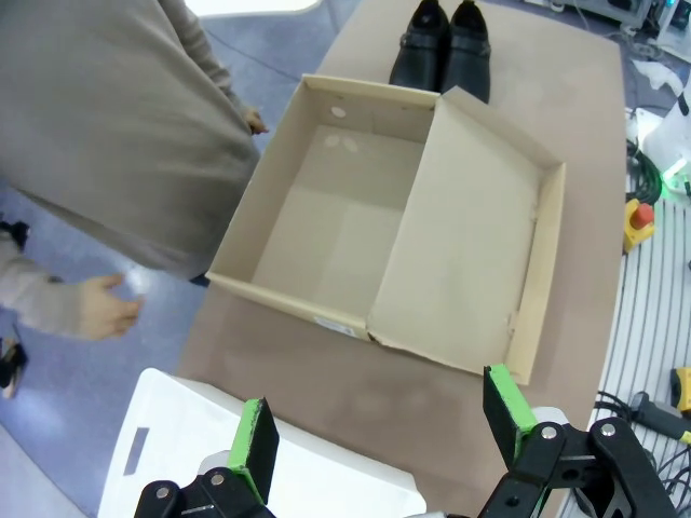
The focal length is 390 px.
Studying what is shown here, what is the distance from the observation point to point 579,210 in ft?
1.754

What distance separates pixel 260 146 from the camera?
1.754 meters

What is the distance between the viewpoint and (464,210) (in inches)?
18.75

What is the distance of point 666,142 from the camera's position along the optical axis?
1.928 feet

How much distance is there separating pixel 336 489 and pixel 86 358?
1783 mm

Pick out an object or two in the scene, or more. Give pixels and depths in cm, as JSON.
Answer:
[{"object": "tan cardboard box", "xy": [356, 220], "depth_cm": 58.2}, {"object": "larger white rounded box", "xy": [178, 437], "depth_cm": 47.8}]

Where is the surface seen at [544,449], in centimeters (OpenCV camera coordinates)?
(4.8, 4.4, 7.8)

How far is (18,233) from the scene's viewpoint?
194.8 cm

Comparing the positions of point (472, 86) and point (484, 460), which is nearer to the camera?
point (484, 460)

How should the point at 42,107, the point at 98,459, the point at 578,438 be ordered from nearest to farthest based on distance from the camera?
the point at 578,438 → the point at 42,107 → the point at 98,459

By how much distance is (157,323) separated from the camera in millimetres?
1633

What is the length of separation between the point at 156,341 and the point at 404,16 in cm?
159.1

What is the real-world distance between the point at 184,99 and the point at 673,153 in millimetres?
918

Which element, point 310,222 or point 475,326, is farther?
point 310,222

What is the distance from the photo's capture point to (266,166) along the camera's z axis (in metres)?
0.527

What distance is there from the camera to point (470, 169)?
1.602 ft

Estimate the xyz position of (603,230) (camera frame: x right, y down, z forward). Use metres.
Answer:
(0.401, -0.054, 0.519)

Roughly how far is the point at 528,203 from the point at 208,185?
517mm
